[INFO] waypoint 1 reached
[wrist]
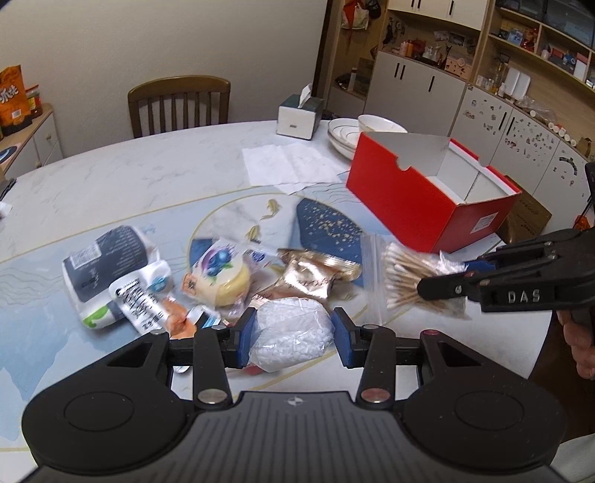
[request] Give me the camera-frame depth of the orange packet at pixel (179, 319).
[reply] The orange packet at pixel (179, 319) is at a depth of 9.7 in.
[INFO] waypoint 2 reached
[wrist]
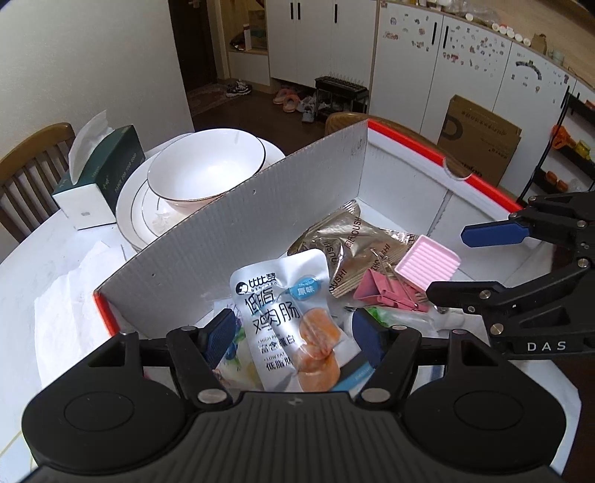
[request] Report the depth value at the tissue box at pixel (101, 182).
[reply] The scene depth at the tissue box at pixel (101, 182) is 10.8 in.
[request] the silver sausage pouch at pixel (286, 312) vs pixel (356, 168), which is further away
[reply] Between the silver sausage pouch at pixel (286, 312) and pixel (356, 168), the one lying at greater depth is pixel (356, 168).
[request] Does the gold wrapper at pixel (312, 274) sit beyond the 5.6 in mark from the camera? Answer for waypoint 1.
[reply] yes
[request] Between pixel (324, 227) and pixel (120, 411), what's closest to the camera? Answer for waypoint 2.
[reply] Of pixel (324, 227) and pixel (120, 411), nearest the camera position is pixel (120, 411).
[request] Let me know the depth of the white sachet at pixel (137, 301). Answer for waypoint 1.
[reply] Measured from the camera, the white sachet at pixel (137, 301) is 9.4 in away.
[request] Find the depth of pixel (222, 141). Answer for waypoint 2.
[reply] Measured from the camera, pixel (222, 141) is 10.9 in away.
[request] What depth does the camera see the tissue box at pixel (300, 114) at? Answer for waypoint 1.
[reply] The scene depth at the tissue box at pixel (300, 114) is 22.8 in.
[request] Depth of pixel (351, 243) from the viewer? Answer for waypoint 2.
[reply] The camera is separated from pixel (351, 243) by 9.0 in.
